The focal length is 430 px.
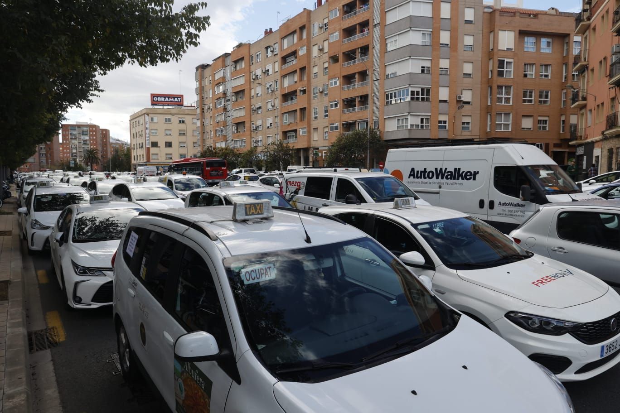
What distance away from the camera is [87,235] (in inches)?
269

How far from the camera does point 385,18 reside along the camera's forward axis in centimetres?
4112

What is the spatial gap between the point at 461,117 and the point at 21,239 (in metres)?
37.8

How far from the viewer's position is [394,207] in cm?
568

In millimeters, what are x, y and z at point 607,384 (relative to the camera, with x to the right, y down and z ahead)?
(2635, 1580, 3807)

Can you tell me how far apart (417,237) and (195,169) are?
4447 cm

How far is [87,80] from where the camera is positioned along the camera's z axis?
533 inches

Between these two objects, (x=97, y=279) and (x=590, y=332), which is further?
(x=97, y=279)

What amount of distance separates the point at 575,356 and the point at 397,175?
10.2 metres

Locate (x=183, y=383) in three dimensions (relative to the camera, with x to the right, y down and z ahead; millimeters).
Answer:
(-773, 1086, 2631)

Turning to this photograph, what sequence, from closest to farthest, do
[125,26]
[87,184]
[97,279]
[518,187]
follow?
[97,279], [125,26], [518,187], [87,184]

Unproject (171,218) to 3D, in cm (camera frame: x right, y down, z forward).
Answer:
(-108, 10, 336)

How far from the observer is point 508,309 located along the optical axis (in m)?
3.73

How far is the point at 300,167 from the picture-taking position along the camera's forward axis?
3133 centimetres

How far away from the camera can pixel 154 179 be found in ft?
98.5

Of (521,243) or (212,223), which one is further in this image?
(521,243)

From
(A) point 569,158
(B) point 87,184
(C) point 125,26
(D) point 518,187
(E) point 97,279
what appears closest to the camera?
(E) point 97,279

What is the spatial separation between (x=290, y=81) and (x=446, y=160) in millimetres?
45798

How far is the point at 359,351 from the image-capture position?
2352 millimetres

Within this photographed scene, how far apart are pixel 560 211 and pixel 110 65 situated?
838cm

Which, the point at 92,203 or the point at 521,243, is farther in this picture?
the point at 92,203

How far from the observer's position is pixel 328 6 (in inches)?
1864

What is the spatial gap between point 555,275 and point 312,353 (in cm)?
326
